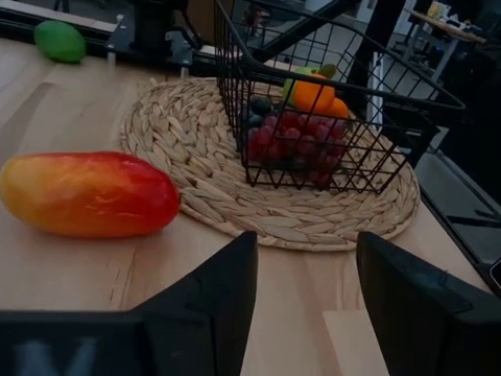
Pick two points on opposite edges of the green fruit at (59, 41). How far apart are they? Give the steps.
Actual size ~ 5.2 cm
Edges: (56, 59), (63, 22)
Apparent size = sqrt((63 - 56)**2 + (59 - 22)**2) = 38 px
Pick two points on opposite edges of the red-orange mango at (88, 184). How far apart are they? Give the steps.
Actual size ~ 6.0 cm
Edges: (88, 153), (88, 237)
Apparent size = 237 - 153 = 84 px
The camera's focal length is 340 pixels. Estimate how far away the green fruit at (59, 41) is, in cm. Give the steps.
Depth = focal length * actual size / apparent size = 340 * 5.2 / 38 = 46.5 cm
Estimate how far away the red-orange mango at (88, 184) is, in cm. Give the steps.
Depth = focal length * actual size / apparent size = 340 * 6.0 / 84 = 24.3 cm
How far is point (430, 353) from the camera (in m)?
0.065
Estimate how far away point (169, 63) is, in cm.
51.9
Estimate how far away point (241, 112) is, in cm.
35.3
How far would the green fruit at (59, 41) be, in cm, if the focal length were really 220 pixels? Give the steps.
Depth = focal length * actual size / apparent size = 220 * 5.2 / 38 = 30.1 cm
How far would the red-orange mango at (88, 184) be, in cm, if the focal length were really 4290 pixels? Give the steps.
Depth = focal length * actual size / apparent size = 4290 * 6.0 / 84 = 306.4 cm
